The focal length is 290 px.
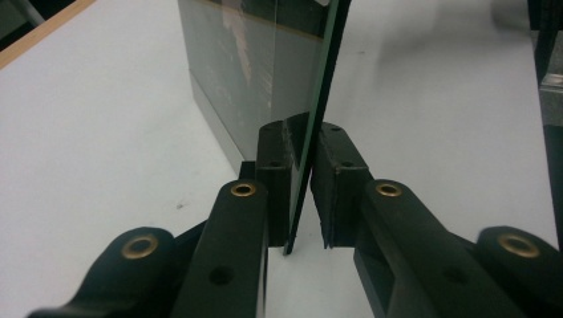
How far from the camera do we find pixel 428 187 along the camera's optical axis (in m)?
0.17

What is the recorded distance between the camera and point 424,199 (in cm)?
16.8

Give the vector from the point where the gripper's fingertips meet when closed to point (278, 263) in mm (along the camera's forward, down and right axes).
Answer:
(50, 62, -7)

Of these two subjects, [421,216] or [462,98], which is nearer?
[421,216]

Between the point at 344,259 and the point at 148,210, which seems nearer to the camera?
the point at 344,259

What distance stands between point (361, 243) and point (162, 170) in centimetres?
16.6

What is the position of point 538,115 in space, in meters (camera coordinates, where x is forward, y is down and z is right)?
(0.192, -0.029, 0.172)

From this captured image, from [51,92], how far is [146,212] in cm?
19.6

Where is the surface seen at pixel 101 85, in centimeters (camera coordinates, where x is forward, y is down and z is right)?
(27.7, -7.2, -17.4)

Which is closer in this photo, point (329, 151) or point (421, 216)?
point (421, 216)

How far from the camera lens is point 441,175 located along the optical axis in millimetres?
176

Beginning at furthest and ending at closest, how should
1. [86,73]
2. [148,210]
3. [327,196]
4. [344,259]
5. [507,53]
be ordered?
[86,73] → [507,53] → [148,210] → [344,259] → [327,196]

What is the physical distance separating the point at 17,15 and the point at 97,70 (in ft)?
6.08

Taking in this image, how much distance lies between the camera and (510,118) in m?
0.19

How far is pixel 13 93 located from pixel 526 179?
436 millimetres

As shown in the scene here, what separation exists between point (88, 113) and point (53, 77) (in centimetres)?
8.8

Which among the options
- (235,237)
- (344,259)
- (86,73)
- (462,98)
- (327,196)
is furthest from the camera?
(86,73)

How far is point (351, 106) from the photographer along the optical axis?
219mm

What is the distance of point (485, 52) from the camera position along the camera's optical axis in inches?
9.29

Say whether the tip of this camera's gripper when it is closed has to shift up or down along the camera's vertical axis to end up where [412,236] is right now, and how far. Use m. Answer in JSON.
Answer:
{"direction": "down", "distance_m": 0.021}

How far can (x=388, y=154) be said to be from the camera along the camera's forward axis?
0.19 metres

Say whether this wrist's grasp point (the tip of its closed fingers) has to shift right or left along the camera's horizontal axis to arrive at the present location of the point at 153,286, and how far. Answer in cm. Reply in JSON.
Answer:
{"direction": "left", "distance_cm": 2.8}

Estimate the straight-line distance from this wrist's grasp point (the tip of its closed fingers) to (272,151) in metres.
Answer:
0.02

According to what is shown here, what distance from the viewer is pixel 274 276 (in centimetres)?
15.4

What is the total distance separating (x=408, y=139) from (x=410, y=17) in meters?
0.16

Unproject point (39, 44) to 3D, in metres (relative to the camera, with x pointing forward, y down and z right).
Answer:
(0.342, -0.138, -0.290)

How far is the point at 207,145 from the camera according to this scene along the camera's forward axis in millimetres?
215
